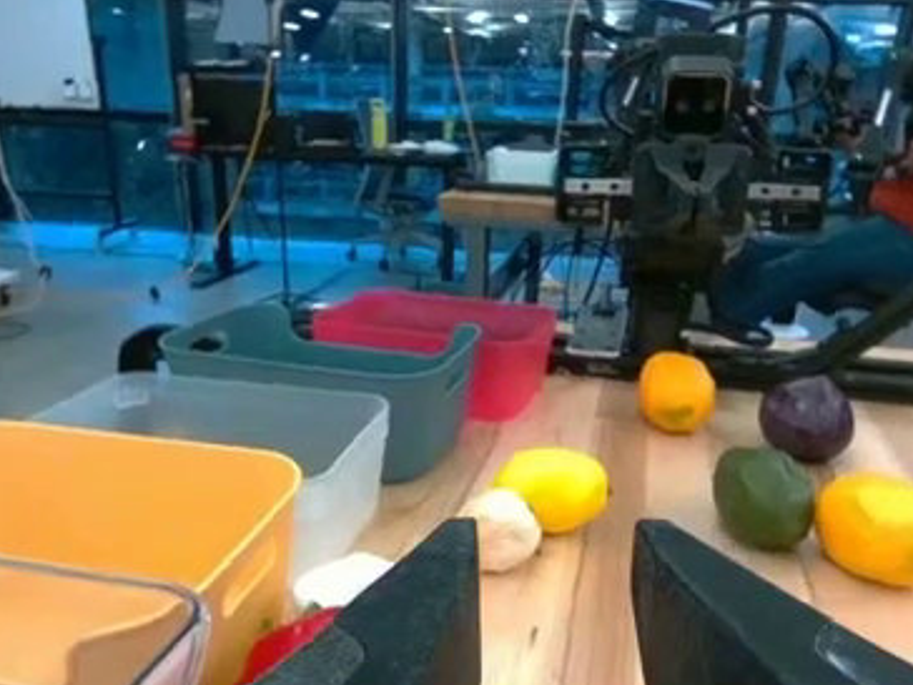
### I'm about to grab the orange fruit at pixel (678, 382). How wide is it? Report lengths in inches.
2.2 inches

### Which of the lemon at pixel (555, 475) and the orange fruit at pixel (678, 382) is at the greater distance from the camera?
the orange fruit

